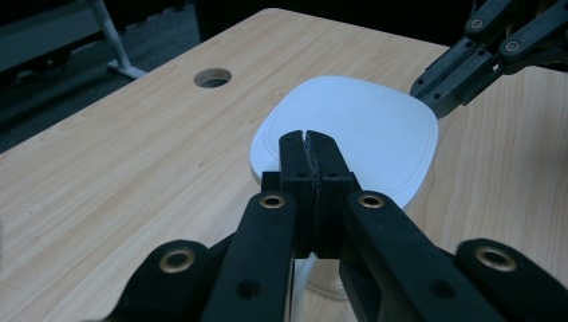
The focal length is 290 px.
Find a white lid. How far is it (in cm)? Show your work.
Location: (379, 124)
Opposite edges: (263, 123), (433, 152)
Size in the image = sqrt((433 - 263)^2 + (152 - 123)^2) = 172 px
Physical size ≈ 7.0 cm
Depth = focal length * physical size / size in the image = 290 * 7.0 / 172 = 11.8 cm
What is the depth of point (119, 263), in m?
0.210
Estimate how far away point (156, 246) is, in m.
0.220
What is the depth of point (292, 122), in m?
0.129
